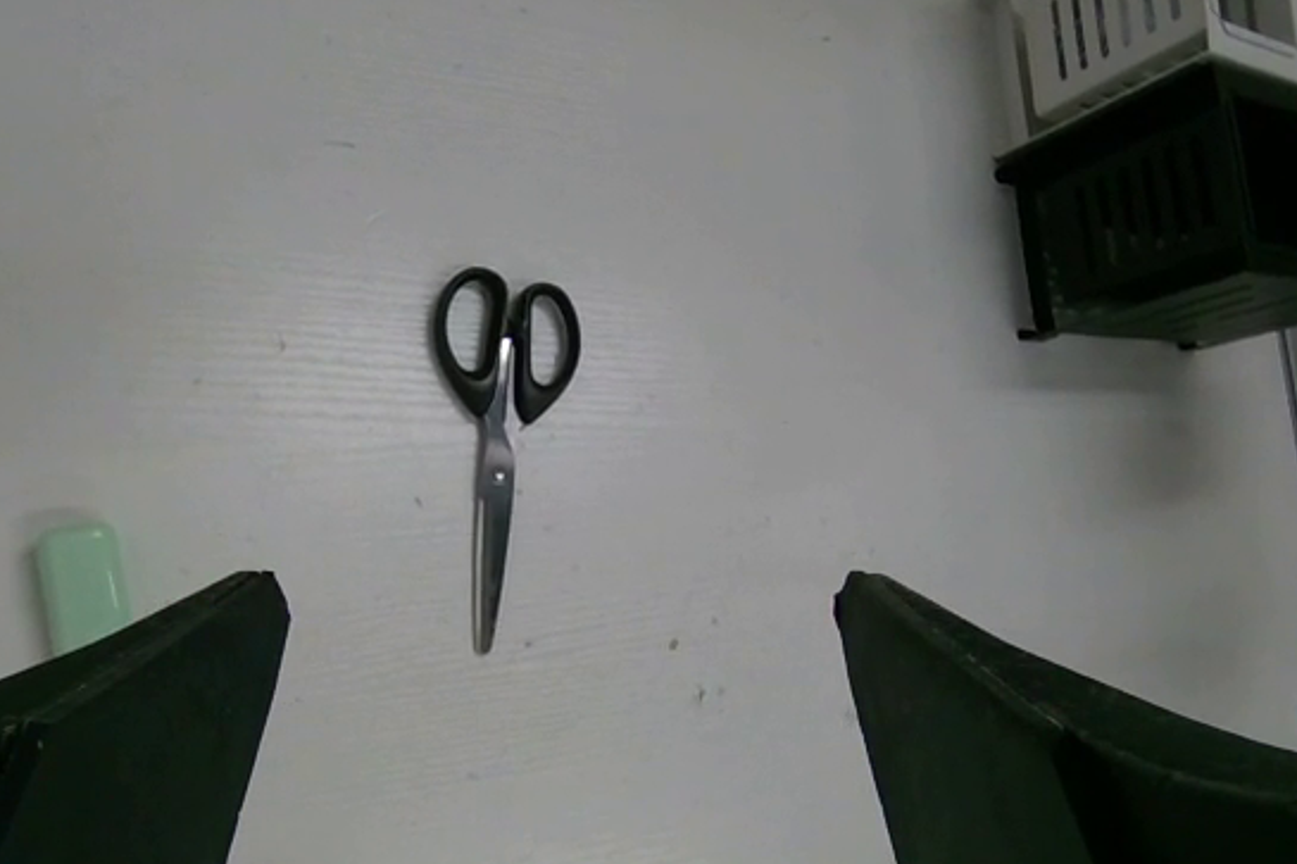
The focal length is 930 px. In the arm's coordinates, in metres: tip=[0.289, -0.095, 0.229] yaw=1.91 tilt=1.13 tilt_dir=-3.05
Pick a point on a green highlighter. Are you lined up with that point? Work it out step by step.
Green highlighter: at (79, 565)
Going straight down, the gripper lands at: (310, 631)
Gap right in the image ≈ -0.077 m
Gap up in the image ≈ 0.021 m
Image right, in the arm's axes = (cos(yaw), sin(yaw)) = (cos(1.91), sin(1.91)) = (-0.333, 0.943)
Image up, in the arm's axes = (-sin(yaw), cos(yaw)) = (-0.943, -0.333)
Move = gap right × image right + gap up × image up = -0.077 × (-0.333, 0.943) + 0.021 × (-0.943, -0.333) = (0.006, -0.080) m
New position = tip + move = (0.289, -0.095) + (0.006, -0.080) = (0.295, -0.175) m
Length of the move = √(0.006² + (-0.080)²) = 0.080 m
Lined up (within 0.02 m)? 0.080 ≥ 0.02, so no
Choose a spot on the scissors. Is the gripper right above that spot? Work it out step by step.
Scissors: at (503, 374)
Going straight down, the gripper lands at: (310, 631)
Gap right in the image ≈ 0.072 m
Gap up in the image ≈ 0.106 m
Image right, in the arm's axes = (cos(yaw), sin(yaw)) = (cos(1.91), sin(1.91)) = (-0.333, 0.943)
Image up, in the arm's axes = (-sin(yaw), cos(yaw)) = (-0.943, -0.333)
Move = gap right × image right + gap up × image up = 0.072 × (-0.333, 0.943) + 0.106 × (-0.943, -0.333) = (-0.124, 0.033) m
New position = tip + move = (0.289, -0.095) + (-0.124, 0.033) = (0.165, -0.062) m
Length of the move = √((-0.124)² + 0.033²) = 0.128 m
Lined up (within 0.02 m)? 0.128 ≥ 0.02, so no
